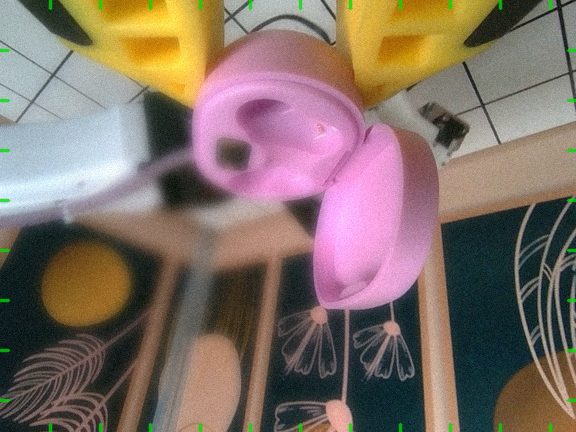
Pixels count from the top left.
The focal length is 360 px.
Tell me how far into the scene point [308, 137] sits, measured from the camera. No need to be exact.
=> About 0.09 m.
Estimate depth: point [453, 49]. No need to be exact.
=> About 0.06 m.
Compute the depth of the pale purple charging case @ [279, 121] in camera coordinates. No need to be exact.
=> About 0.08 m.
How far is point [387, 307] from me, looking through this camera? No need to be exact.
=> About 0.58 m.
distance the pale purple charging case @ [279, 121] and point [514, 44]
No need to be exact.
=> About 0.46 m.
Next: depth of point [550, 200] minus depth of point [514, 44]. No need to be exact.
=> About 0.08 m.
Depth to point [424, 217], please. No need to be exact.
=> About 0.07 m.
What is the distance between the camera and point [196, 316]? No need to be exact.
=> About 0.90 m.
